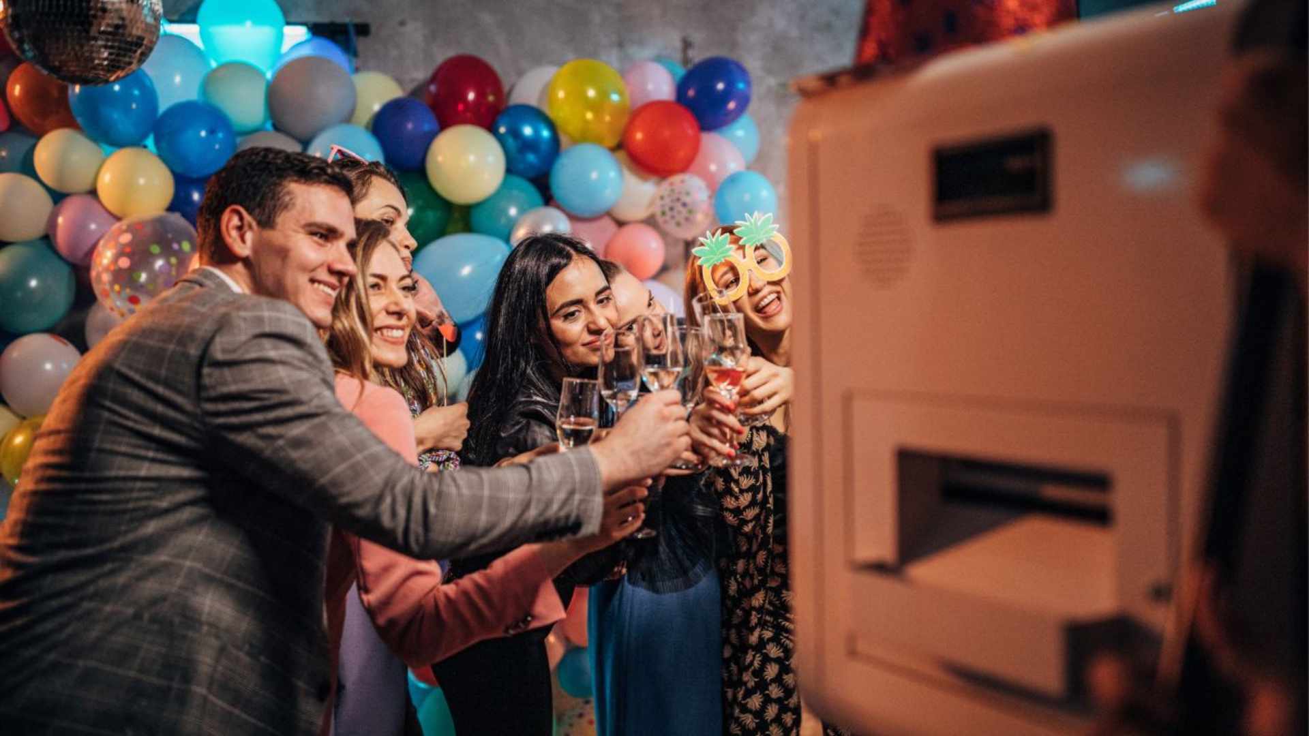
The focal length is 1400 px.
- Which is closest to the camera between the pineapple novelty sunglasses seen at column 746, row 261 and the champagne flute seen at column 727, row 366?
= champagne flute
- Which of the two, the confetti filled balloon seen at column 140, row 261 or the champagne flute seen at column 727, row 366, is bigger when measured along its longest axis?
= confetti filled balloon
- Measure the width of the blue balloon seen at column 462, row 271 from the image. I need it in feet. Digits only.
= 0.8
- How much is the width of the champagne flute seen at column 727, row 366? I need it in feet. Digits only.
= 0.2
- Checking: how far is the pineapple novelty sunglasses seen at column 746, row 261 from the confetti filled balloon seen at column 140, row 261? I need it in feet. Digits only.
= 5.7
